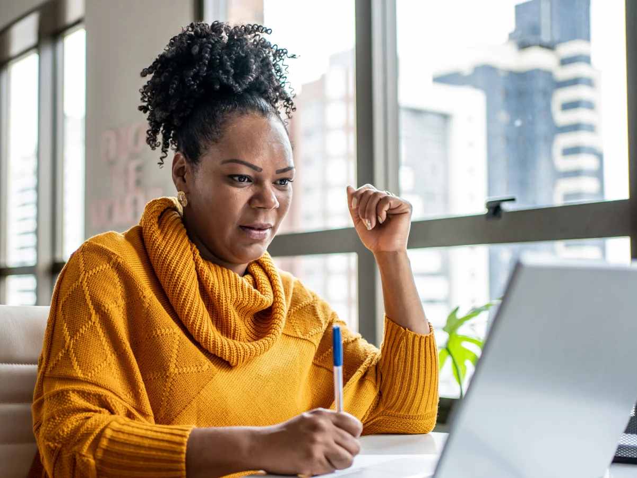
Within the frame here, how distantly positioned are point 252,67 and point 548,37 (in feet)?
2.88

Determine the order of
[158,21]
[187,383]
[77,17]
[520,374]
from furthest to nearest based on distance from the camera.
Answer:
[77,17] > [158,21] > [187,383] > [520,374]

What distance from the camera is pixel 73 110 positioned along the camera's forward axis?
3.87 meters

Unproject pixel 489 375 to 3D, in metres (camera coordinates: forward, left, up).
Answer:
(0.66, -0.15, -0.12)

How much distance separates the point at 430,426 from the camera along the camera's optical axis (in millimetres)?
1398

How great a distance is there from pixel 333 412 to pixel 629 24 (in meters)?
1.16

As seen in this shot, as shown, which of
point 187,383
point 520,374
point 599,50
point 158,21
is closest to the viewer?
point 520,374

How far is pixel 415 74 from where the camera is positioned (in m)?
2.20

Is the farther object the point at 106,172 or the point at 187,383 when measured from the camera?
the point at 106,172

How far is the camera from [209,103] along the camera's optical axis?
1.35 meters

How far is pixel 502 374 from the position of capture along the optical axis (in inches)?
26.5

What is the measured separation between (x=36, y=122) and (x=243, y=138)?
10.4ft

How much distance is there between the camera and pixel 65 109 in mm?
3920

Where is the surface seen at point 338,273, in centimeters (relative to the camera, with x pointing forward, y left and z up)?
(248, -7, -12)

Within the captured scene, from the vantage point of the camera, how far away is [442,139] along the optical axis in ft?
7.00

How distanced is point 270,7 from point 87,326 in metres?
1.88

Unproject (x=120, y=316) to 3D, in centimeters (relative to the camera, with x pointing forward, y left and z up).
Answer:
(114, 32, -12)

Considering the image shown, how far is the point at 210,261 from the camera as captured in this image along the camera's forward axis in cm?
139

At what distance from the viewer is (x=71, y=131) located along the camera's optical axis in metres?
3.87

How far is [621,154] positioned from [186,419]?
3.74 ft

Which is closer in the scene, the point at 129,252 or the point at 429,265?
the point at 129,252

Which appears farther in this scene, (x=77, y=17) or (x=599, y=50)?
(x=77, y=17)

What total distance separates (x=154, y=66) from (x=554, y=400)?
1007 millimetres
